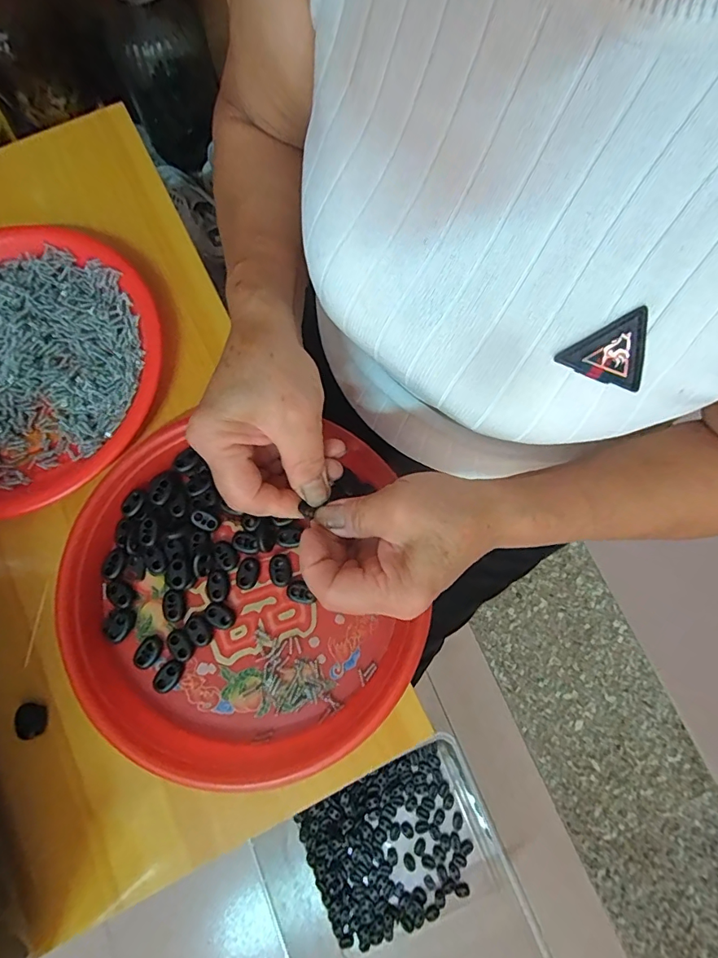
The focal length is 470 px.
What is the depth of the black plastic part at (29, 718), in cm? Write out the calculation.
Edge pixels: (30, 700), (30, 740)
Actual span ≈ 2.6 cm
Span in the image = 740 - 700 = 40 px
Distance = focal length × actual span / span in the image = 470 × 2.6 / 40 = 30.6 cm
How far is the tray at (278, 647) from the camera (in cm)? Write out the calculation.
Edge pixels: (85, 504), (369, 738)
Actual span ≈ 24.7 cm
Span in the image = √((369 - 85)² + (738 - 504)²) = 368 px
Distance = focal length × actual span / span in the image = 470 × 24.7 / 368 = 31.5 cm
